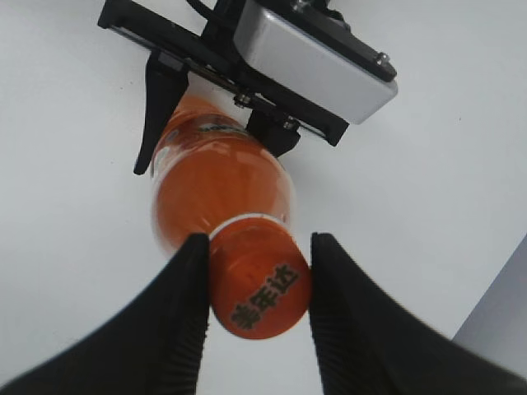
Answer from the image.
<question>What is the distance that the fingertips are from the orange cap at pixel (259, 288), in meters? Digits only.</question>
<answer>0.012</answer>
